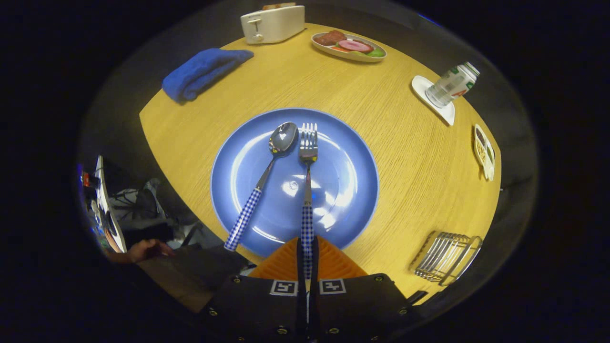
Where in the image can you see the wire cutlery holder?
(445,257)

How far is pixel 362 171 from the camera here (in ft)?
0.621

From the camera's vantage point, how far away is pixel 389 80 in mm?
248

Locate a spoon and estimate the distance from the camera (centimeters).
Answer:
(271, 167), 19.4 centimeters

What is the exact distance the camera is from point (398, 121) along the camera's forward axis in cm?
22.5

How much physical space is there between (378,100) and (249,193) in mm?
278

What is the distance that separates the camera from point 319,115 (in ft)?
0.621

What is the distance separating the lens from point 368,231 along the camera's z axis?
0.620ft

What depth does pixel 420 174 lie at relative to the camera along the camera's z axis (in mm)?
207

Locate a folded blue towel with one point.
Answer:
(202, 71)

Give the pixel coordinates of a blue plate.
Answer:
[347, 157]

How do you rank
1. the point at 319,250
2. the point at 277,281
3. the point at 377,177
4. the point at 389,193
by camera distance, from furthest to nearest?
the point at 389,193 > the point at 377,177 > the point at 319,250 > the point at 277,281

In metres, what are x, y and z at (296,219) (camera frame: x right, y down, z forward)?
(-0.015, 0.059, 0.183)

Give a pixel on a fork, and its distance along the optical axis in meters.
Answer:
(309, 157), 0.179 meters

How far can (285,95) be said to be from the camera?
0.746 feet

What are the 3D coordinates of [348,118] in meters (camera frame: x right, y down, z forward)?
(0.061, -0.105, 0.222)

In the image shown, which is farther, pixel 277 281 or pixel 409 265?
pixel 409 265

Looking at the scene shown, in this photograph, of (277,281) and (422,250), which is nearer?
(277,281)

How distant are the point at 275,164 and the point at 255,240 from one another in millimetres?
114

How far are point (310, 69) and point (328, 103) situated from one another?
4.62 inches

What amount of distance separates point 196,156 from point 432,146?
414 mm

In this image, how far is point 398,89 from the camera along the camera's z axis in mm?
244

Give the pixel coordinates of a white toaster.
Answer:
(272, 23)
